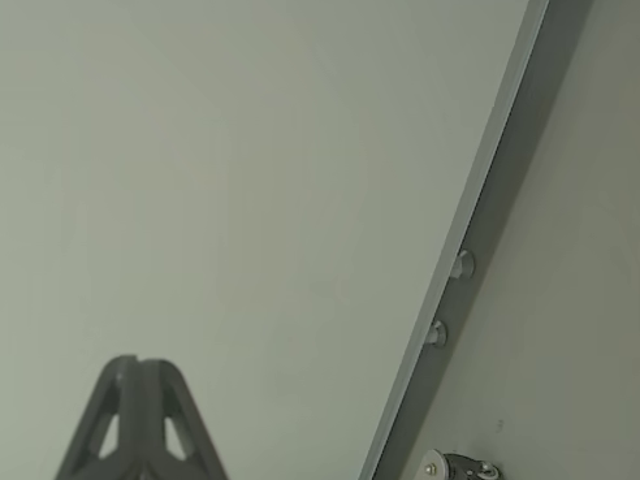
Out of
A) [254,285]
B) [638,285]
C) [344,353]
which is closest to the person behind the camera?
[638,285]

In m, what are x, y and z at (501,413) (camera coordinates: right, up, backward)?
(0.193, -0.192, -0.767)

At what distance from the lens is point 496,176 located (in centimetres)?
79.6

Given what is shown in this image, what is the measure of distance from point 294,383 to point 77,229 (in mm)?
329

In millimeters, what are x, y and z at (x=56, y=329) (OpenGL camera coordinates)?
(-275, -94, -643)

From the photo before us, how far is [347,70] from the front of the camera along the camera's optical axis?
62.4 centimetres

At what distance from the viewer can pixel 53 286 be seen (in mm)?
620

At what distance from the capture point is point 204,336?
71.0 cm

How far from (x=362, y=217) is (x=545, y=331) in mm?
210

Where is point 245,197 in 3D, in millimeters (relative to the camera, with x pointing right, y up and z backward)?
(-72, 42, -649)

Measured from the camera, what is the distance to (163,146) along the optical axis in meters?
0.598

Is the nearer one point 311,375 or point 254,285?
point 254,285

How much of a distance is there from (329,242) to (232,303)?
0.119 meters

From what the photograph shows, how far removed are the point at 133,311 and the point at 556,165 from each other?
0.437m

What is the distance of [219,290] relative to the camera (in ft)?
2.257

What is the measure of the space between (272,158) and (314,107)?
58mm

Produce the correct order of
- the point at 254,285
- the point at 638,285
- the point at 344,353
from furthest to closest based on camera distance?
the point at 344,353 > the point at 254,285 > the point at 638,285

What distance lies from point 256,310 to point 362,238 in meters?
0.132

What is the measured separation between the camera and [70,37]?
20.83 inches

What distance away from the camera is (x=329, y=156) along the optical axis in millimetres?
658

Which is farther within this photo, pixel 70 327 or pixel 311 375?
pixel 311 375

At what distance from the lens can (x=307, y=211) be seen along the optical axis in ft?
2.223
